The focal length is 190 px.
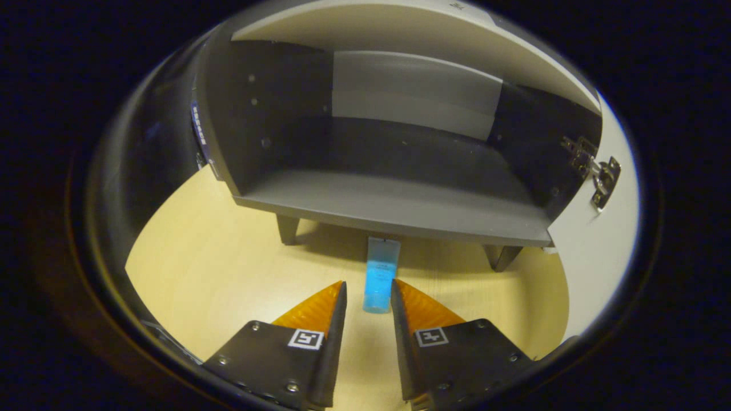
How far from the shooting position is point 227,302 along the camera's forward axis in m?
0.166

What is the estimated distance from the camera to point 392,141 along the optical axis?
0.811 feet

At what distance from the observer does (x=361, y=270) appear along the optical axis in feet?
0.737

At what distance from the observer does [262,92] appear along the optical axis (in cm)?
12.8

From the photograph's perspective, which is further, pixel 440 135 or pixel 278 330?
pixel 440 135

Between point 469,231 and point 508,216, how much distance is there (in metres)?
0.062

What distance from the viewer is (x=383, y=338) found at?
6.31 inches

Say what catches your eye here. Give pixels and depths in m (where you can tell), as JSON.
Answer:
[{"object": "cabinet", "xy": [365, 142], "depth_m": 0.239}, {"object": "white door", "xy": [594, 251]}, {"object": "small blue tube", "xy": [380, 276]}, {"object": "pale wooden counter", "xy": [217, 269], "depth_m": 0.200}]

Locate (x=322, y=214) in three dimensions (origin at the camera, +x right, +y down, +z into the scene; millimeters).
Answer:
(-37, 2, 142)

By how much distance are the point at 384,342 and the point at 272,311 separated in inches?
5.39

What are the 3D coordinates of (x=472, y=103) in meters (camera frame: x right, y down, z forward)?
(0.199, -0.246, 0.265)

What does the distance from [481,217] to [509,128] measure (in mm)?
241

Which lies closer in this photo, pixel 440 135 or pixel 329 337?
pixel 329 337

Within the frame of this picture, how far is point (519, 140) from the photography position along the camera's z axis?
203mm

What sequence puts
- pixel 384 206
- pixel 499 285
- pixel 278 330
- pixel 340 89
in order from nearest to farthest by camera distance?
pixel 278 330
pixel 384 206
pixel 499 285
pixel 340 89

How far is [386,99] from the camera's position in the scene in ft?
0.984

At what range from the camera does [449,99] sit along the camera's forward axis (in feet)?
0.897
